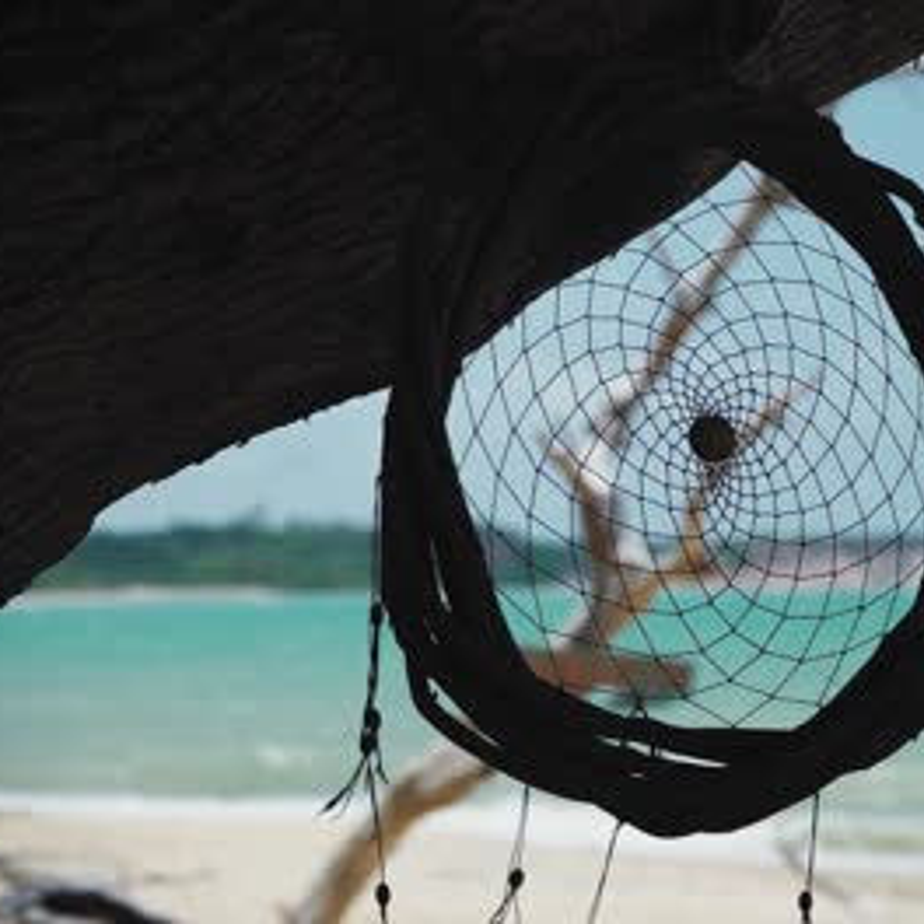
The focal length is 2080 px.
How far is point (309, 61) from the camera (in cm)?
118.6
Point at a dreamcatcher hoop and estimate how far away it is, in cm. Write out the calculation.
Position in the image: (456, 558)
Edge pixels: (659, 831), (715, 89)
Apparent size = √((715 − 659)² + (831 − 89)²) = 744 px
True size ≈ 41.4 cm
Distance from the camera = focal length × true size / apparent size = 2080 × 41.4 / 744 = 115.7 cm
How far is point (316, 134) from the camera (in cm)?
119.2
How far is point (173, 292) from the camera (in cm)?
119.2
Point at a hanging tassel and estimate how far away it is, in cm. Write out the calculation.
Position in the image: (369, 729)
Edge pixels: (348, 806), (379, 603)
Apparent size = √((379 − 348)² + (806 − 603)²) = 205 px
True size ≈ 11.7 cm
Distance from the camera = focal length × true size / apparent size = 2080 × 11.7 / 205 = 118.7 cm
